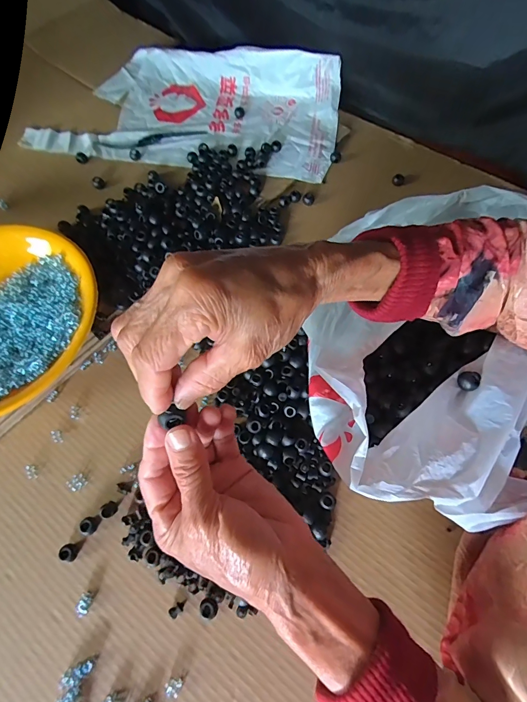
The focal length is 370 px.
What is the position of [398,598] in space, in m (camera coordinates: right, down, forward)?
(0.116, 0.213, 0.317)

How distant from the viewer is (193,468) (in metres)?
0.204

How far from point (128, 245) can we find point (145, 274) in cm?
4.7

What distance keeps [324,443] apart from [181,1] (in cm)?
79.0

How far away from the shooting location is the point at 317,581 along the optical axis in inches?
8.24

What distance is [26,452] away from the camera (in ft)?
1.224

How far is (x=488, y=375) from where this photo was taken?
0.966ft

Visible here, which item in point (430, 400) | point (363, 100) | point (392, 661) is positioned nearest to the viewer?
point (392, 661)

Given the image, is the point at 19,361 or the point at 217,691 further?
the point at 19,361

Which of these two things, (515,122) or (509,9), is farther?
(515,122)

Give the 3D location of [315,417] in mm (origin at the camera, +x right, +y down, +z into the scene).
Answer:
(46, 58, 322)

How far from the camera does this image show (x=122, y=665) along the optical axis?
0.988 ft

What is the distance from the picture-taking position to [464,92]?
48.6 cm

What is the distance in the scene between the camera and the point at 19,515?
0.352 metres

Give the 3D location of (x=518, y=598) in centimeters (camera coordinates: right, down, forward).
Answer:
(17.2, 16.7, 24.9)

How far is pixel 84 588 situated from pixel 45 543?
5.6 centimetres

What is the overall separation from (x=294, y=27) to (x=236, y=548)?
696 mm

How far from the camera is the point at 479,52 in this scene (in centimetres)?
45.0

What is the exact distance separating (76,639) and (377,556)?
0.268 meters

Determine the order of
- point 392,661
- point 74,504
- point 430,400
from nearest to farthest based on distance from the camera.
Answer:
point 392,661, point 430,400, point 74,504

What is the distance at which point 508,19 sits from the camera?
1.397 feet

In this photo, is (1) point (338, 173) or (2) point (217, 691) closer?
(2) point (217, 691)

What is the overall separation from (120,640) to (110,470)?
0.141 m
